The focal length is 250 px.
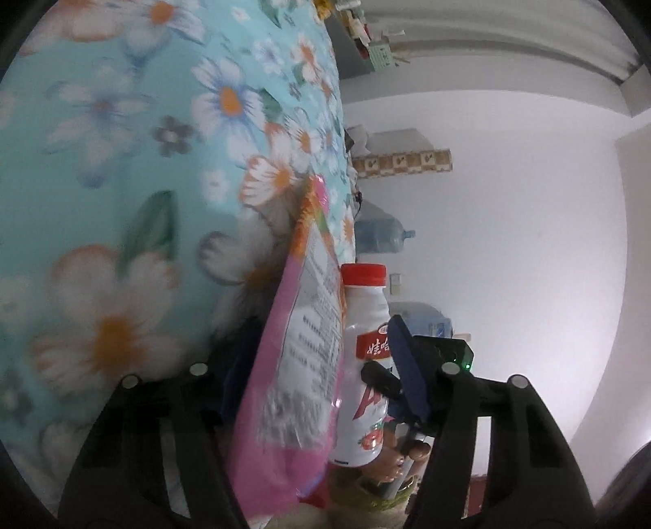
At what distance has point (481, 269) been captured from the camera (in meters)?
1.643

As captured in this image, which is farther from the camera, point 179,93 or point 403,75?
point 403,75

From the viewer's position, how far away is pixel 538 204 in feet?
4.487

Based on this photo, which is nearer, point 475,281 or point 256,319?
point 256,319

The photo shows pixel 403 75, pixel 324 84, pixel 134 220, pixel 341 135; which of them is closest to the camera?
pixel 134 220

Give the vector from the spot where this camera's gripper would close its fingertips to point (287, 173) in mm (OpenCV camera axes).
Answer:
(-27, -94, 34)

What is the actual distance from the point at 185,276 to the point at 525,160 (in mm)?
2161

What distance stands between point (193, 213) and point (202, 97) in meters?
0.059

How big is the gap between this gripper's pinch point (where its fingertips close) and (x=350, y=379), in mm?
81

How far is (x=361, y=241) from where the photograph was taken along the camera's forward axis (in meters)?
1.785

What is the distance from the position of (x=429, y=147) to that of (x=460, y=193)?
0.411 m

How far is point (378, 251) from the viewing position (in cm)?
178.0

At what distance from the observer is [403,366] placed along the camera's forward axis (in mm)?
95

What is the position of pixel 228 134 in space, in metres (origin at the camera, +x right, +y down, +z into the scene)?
(-0.051, -0.065, 0.110)

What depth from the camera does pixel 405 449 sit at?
0.680 feet

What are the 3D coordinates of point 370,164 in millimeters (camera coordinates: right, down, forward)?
(310, -672, 1671)

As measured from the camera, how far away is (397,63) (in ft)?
3.408

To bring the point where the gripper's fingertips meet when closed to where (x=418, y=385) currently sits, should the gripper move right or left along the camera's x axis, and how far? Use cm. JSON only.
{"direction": "right", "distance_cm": 3.3}

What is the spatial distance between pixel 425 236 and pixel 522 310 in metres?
1.034

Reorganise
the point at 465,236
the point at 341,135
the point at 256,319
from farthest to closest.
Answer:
the point at 465,236 > the point at 341,135 > the point at 256,319

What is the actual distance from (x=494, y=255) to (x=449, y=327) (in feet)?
2.107

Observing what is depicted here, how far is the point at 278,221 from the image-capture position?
0.152 metres

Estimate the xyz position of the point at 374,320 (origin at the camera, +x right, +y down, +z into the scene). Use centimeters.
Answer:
(3.8, 4.8, 19.3)

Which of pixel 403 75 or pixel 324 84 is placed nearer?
pixel 324 84

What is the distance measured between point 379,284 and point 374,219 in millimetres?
1698

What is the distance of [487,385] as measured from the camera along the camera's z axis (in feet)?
0.228

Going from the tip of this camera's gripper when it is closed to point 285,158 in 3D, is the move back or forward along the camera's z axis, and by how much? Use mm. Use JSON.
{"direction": "forward", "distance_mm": 32}
